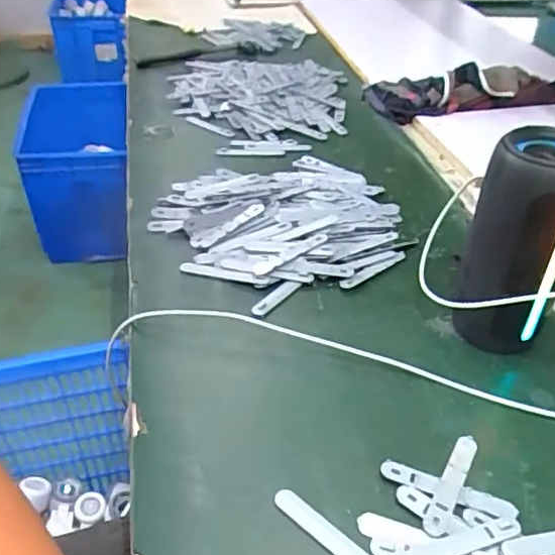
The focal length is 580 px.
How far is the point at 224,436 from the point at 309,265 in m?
0.216

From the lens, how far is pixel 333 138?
0.875 m

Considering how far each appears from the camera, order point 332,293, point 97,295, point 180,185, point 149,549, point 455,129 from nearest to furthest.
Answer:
1. point 149,549
2. point 332,293
3. point 180,185
4. point 455,129
5. point 97,295

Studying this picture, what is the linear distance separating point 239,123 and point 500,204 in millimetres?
530

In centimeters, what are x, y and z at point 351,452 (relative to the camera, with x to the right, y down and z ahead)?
(5.6, 13.1, 42.8)

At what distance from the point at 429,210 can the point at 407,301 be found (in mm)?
169

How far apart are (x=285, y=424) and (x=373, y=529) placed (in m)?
0.108

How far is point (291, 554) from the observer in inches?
14.53

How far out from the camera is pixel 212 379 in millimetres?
500

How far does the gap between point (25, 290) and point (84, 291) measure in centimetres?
19.4

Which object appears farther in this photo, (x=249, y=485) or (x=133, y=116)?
(x=133, y=116)

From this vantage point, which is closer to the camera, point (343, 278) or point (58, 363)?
point (343, 278)

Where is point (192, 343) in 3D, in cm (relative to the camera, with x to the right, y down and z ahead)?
(-8.0, 6.2, 54.4)

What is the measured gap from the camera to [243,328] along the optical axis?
1.813ft

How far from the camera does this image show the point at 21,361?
0.954 meters

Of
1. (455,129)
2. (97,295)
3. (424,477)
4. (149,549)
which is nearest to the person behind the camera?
(149,549)

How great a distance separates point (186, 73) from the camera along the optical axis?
40.79 inches

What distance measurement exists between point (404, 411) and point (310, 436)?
0.079m

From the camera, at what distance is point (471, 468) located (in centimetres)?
41.8

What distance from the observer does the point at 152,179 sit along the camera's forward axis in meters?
0.750

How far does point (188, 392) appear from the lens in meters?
0.483

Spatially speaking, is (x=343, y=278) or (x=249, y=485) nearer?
(x=249, y=485)

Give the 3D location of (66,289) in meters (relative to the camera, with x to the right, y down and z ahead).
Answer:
(-0.629, 0.036, 1.756)
